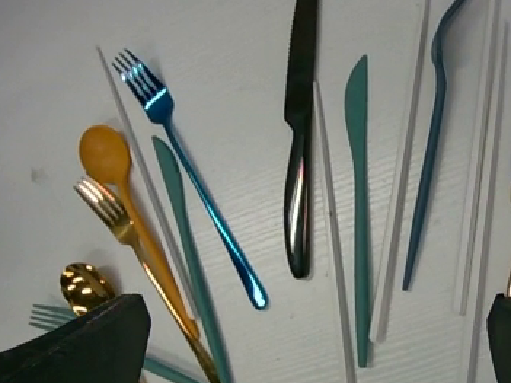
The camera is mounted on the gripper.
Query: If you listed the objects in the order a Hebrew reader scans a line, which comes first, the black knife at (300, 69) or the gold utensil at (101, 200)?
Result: The black knife.
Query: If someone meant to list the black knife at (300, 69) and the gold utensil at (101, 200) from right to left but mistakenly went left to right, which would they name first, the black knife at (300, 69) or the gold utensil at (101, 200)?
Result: The gold utensil.
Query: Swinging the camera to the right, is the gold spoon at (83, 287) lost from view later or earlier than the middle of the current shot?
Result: Earlier.
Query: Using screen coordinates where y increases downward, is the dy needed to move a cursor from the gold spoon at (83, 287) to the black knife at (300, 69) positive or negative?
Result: Negative.
